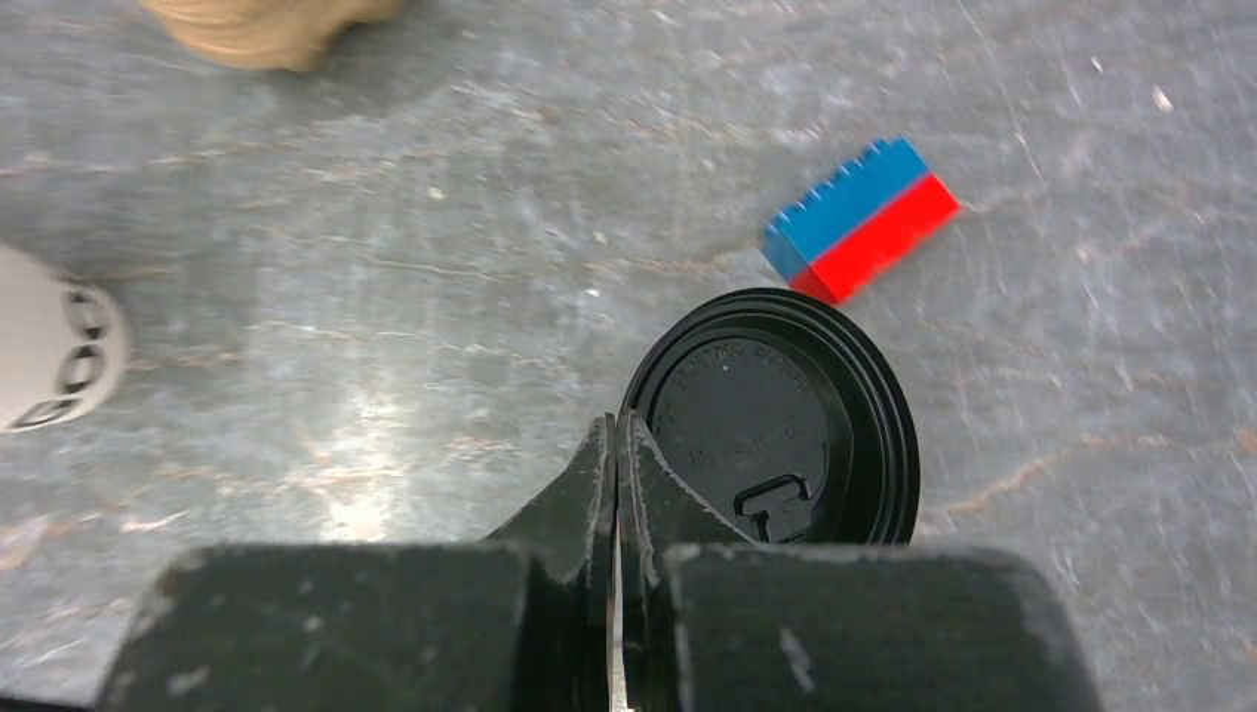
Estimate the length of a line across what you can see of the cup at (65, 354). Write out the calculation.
Physical span: about 5.7 cm
Edge pixels: (65, 272), (65, 420)
Apparent span = 420 - 272 = 148 px
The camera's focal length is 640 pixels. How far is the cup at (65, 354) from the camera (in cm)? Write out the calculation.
Depth = focal length * physical span / apparent span = 640 * 5.7 / 148 = 24.6 cm
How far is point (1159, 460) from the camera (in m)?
0.27
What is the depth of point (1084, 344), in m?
0.28
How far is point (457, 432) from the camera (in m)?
0.26
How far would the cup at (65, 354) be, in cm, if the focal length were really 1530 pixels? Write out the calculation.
Depth = focal length * physical span / apparent span = 1530 * 5.7 / 148 = 58.9 cm
